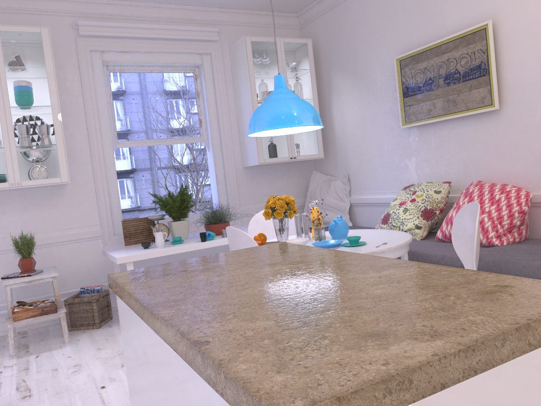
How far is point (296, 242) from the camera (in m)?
2.966
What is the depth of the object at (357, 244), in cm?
285.6
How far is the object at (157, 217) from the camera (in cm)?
431.8
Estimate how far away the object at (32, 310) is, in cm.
359.5
